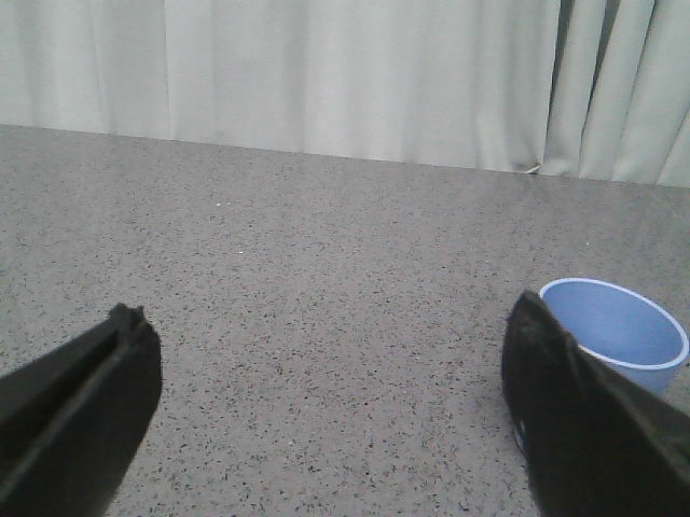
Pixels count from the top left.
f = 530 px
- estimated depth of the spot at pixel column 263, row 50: 26.9 inches
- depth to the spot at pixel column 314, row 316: 17.3 inches
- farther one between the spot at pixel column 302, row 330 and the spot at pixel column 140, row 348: the spot at pixel column 302, row 330
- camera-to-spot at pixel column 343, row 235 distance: 22.1 inches
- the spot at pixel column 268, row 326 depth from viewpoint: 16.6 inches
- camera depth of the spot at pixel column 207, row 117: 28.6 inches
